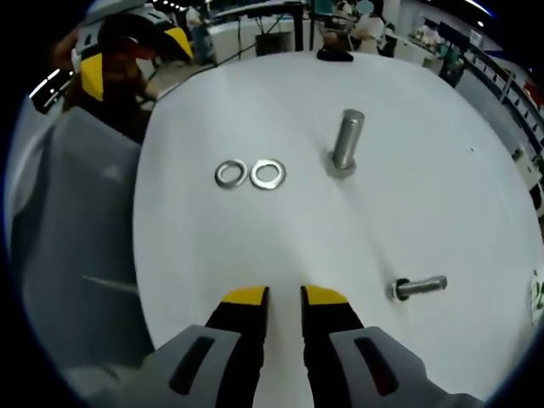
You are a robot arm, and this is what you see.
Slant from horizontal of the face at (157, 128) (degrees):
0
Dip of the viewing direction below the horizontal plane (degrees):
62
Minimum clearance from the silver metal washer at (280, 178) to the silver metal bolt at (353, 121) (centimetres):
4.4
